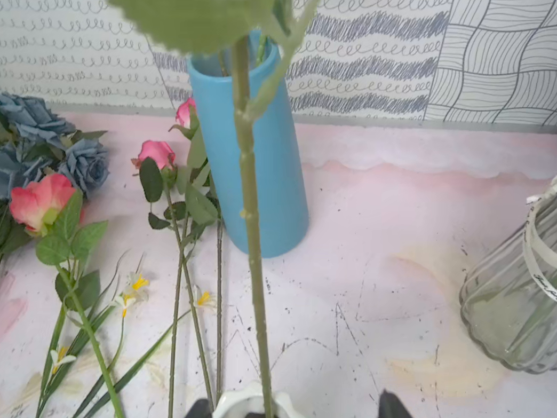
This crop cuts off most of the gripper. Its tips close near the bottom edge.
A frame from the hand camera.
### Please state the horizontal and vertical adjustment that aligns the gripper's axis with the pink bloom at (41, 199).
Left by 29.7 cm, down by 8.8 cm.

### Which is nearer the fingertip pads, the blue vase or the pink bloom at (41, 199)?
The blue vase.

